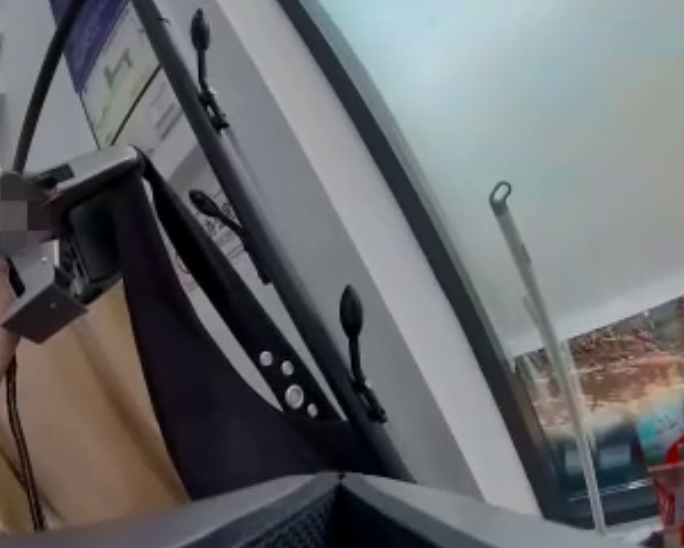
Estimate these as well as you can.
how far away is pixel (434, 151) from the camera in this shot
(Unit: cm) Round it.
Roughly 72 cm.

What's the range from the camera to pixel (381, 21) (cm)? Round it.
I'd say 69 cm.

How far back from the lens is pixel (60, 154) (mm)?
I'd say 803 mm.

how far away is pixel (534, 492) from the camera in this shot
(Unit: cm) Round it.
About 69 cm.

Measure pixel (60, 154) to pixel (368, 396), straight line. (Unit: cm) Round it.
Roughly 107 cm in a straight line.

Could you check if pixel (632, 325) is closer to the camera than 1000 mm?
yes

